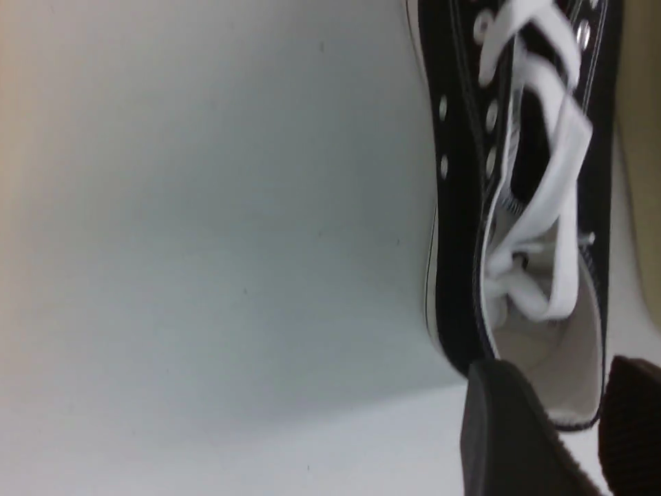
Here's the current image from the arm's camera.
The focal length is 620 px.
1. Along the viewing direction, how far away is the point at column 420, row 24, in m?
0.260 m
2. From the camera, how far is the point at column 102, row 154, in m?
0.276 m
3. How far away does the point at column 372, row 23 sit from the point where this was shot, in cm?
28.2 cm
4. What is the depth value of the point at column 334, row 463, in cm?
30.5 cm
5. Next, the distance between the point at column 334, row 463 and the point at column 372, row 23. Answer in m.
0.209 m
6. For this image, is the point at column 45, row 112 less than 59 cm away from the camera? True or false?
true
